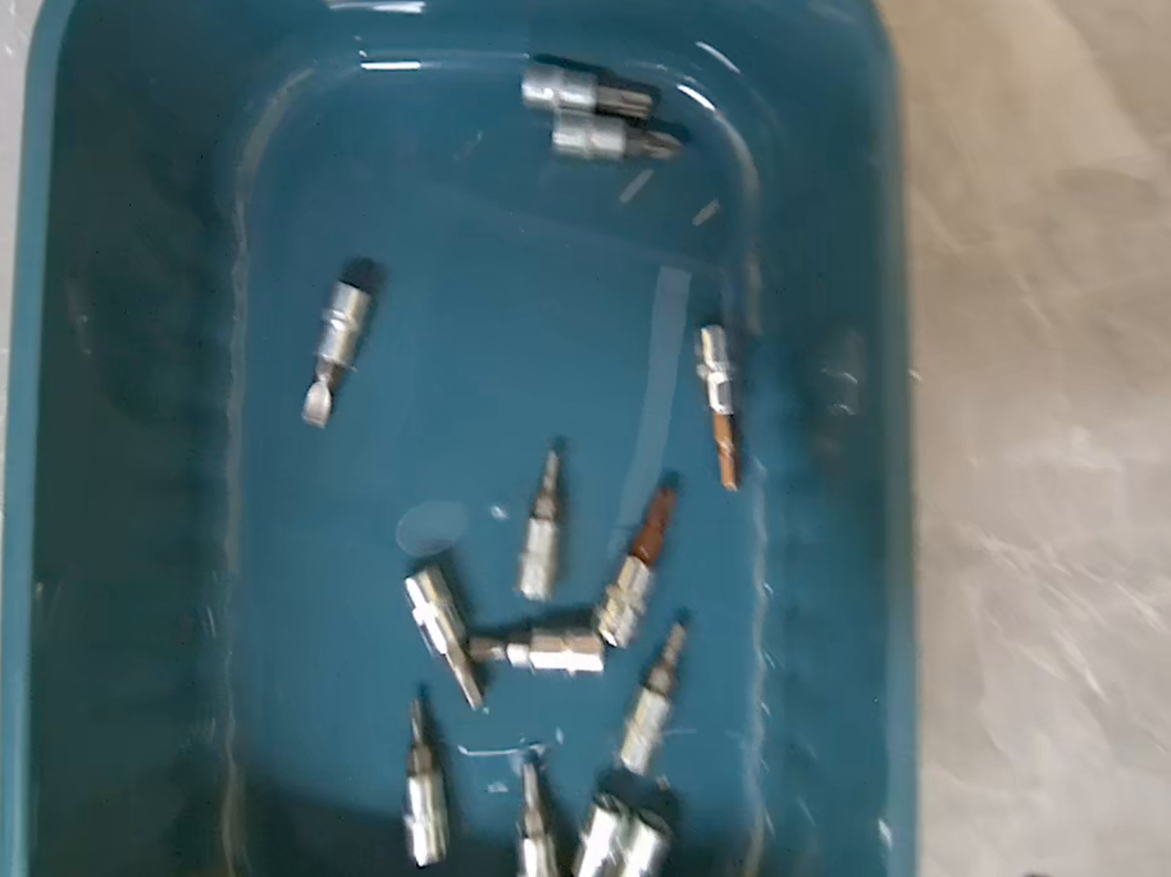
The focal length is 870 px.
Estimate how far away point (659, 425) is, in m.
0.224
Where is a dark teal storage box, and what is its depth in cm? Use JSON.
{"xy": [123, 350], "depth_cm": 18.8}
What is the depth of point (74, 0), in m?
0.162
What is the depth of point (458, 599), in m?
0.220
